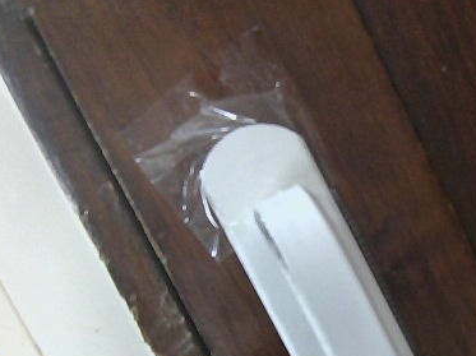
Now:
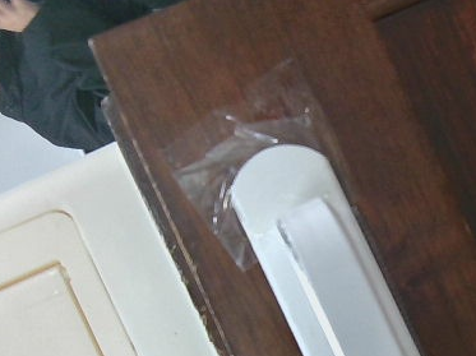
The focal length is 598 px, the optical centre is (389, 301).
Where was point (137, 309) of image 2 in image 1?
[40, 298]
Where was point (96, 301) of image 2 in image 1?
out of view
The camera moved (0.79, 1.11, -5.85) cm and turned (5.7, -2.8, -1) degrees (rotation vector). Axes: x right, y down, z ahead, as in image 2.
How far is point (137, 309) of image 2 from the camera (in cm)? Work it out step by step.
Match in image 1: (40, 298)
Lens distortion: small
Without the rotation = (40, 298) rotated by (-5.7, 2.8, 1) degrees = (76, 351)
Shift in x = 76 - 137 = -61 px
Pixels from centre = 76 - 389 = -313 px
Depth = (focal length * move right - pixels from centre * move ahead) / shift = (598 * 0.79 - (-313) * (-5.85)) / (-61) = (472.42 - 1831.05) / (-61) = -1358.63 / (-61) = 22.3 cm
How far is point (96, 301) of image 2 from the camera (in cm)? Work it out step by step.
Match in image 1: out of view, so can't triangulate
Depth ≈ 22.4 cm
